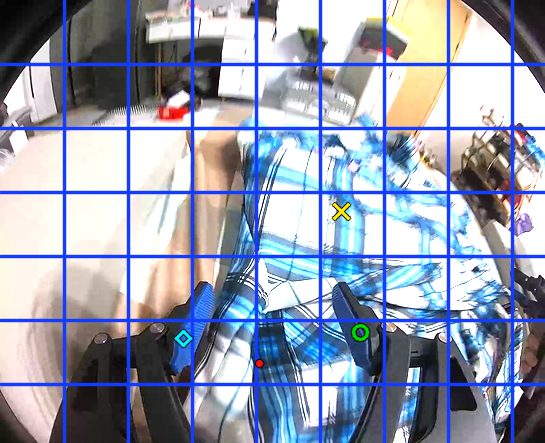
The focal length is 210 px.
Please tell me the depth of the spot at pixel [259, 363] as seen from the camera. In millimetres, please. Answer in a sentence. It's roughly 97 millimeters from the lens.
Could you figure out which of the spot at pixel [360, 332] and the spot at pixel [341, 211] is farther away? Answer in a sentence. The spot at pixel [341, 211] is the more distant one.
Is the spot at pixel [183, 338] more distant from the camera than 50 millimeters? Yes
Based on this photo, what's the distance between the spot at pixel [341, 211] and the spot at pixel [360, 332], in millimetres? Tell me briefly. approx 88 millimeters
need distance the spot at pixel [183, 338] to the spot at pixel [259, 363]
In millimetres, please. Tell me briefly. Just about 50 millimeters.
